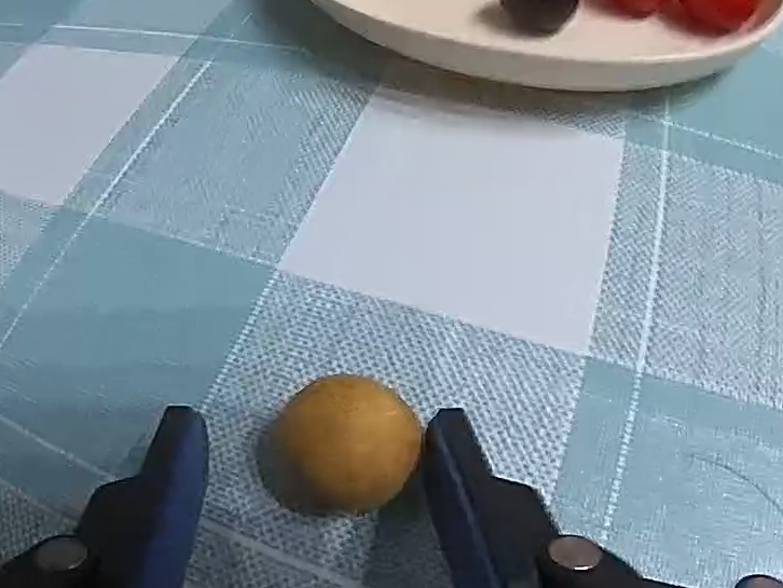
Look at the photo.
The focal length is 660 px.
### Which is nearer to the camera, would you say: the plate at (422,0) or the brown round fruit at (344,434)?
the brown round fruit

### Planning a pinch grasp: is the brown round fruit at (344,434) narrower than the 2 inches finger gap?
yep

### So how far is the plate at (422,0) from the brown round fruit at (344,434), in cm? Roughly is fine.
17 centimeters

